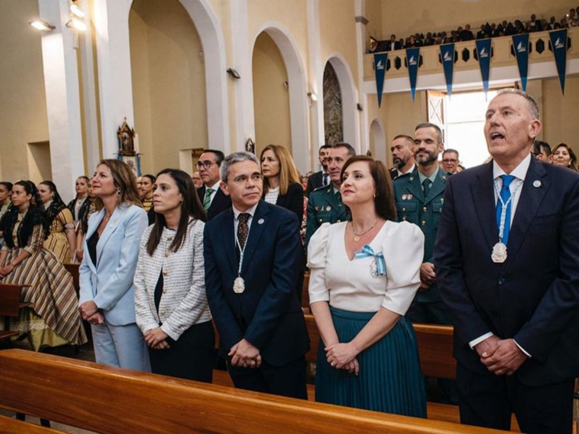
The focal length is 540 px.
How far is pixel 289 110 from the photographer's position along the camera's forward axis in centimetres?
1303

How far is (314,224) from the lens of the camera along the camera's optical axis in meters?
3.41

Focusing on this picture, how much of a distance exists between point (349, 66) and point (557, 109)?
22.5 feet

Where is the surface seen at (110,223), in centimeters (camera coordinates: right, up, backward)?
(-97, -4, -295)

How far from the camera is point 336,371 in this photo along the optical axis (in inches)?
84.1

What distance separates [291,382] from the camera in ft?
7.67

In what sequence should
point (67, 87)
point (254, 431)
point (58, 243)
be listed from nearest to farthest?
point (254, 431) < point (58, 243) < point (67, 87)

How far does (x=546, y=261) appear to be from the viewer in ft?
5.98

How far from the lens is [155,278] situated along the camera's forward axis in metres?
2.60

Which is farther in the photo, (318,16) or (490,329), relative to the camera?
(318,16)

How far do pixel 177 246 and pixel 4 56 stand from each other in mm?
8636

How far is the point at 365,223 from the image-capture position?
2.26 meters

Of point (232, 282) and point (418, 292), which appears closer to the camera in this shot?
point (232, 282)

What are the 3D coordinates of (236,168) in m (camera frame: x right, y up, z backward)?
(-0.24, 0.22, -2.48)

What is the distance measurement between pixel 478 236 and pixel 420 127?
143 cm

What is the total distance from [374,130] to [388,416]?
17.5 metres

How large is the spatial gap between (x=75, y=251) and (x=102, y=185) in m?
3.15

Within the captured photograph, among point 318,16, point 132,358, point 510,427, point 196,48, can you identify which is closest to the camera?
point 510,427

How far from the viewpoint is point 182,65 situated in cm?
1051

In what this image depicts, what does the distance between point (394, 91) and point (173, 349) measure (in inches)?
597

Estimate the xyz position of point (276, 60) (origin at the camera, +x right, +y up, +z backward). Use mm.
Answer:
(-319, 3767, -13031)

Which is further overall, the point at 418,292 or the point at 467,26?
the point at 467,26

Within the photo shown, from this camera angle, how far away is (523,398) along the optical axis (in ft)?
5.98
